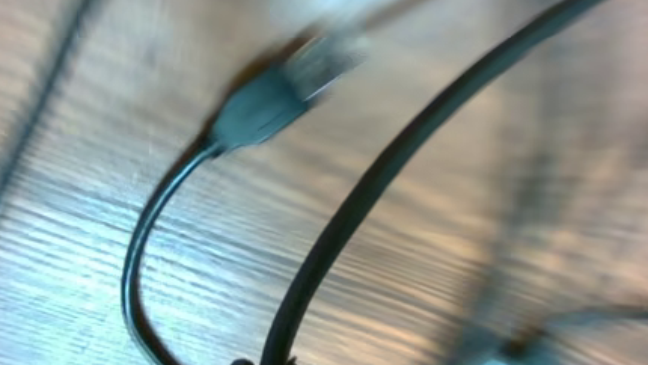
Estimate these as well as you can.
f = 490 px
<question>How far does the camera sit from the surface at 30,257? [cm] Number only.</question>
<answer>14.7</answer>
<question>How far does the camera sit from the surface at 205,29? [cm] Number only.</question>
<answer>13.4</answer>
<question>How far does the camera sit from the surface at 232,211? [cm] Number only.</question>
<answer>15.4</answer>
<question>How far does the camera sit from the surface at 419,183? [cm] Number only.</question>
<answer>16.1</answer>
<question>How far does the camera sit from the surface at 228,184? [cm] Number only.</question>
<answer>15.0</answer>
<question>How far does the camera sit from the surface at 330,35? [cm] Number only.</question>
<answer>14.0</answer>
